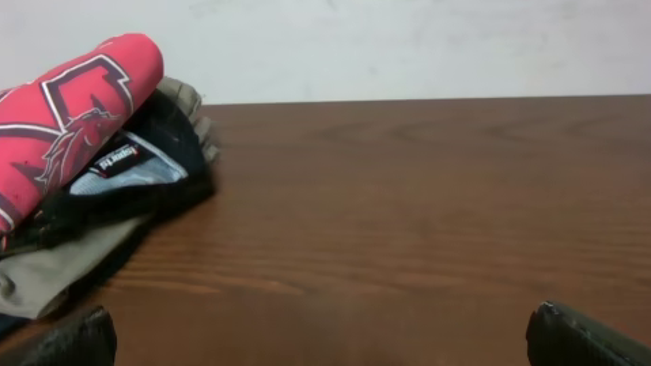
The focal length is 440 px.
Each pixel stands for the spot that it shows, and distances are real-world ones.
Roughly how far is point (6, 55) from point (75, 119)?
41.5 cm

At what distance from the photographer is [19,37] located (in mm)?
584

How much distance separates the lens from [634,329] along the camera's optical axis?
0.286m

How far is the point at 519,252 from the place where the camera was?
1.143ft

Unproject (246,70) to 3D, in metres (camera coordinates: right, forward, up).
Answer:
(-0.106, 0.590, 0.152)

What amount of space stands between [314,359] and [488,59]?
0.448 metres

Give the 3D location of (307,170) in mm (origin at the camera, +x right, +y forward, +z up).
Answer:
(-18, 458, 13)

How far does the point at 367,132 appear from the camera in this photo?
0.524 metres

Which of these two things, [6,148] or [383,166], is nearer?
[6,148]

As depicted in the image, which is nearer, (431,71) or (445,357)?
(445,357)

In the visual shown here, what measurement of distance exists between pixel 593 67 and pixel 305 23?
0.374 m

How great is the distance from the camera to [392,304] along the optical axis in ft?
1.020

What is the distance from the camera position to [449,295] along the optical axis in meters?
0.315

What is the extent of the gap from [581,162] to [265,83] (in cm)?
39.2

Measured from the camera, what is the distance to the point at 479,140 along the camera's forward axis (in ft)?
1.637

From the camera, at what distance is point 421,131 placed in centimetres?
52.2

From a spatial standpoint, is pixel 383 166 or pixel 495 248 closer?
pixel 495 248

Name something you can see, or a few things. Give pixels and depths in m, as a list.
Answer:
- white wall (430, 7): 0.532 m
